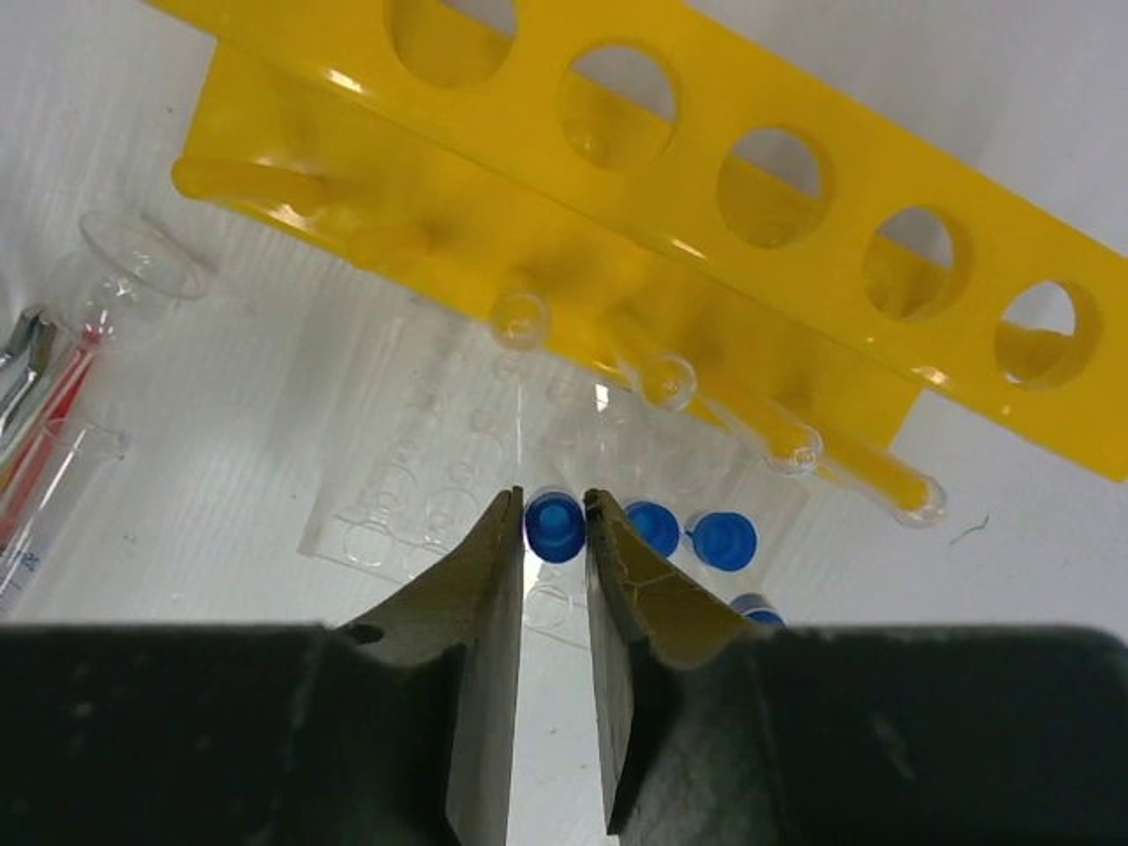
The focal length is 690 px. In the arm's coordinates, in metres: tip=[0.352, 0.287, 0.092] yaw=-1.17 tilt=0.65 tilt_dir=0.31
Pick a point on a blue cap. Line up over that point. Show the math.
Blue cap: at (723, 536)
Where the gripper would land: (555, 502)
Gap right in the image ≈ 0.037 m
Gap up in the image ≈ -0.008 m
Image right, in the arm's axes = (cos(yaw), sin(yaw)) = (cos(-1.17), sin(-1.17)) = (0.390, -0.921)
Image up, in the arm's axes = (-sin(yaw), cos(yaw)) = (0.921, 0.390)
Move = gap right · image right + gap up · image up = 0.037 · (0.390, -0.921) + (-0.008) · (0.921, 0.390) = (0.007, -0.037) m
New position = tip + move = (0.352, 0.287) + (0.007, -0.037) = (0.359, 0.250) m
Length of the move = √(0.007² + (-0.037)²) = 0.038 m
Already lined up (within 0.02 m)? 0.038 ≥ 0.02, so no
